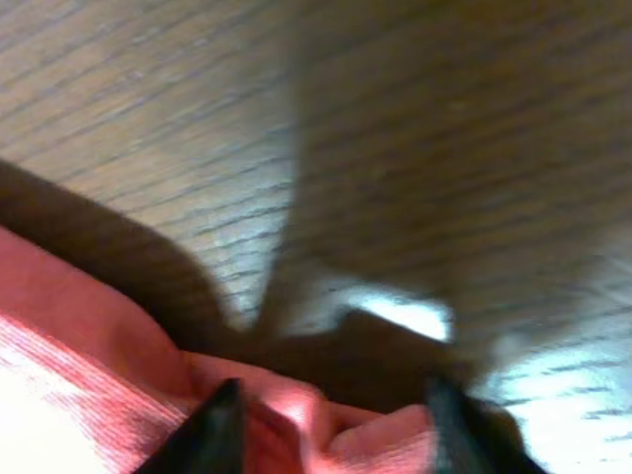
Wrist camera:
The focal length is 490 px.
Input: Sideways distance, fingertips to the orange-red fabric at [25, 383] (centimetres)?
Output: Close to 5.6 centimetres left.
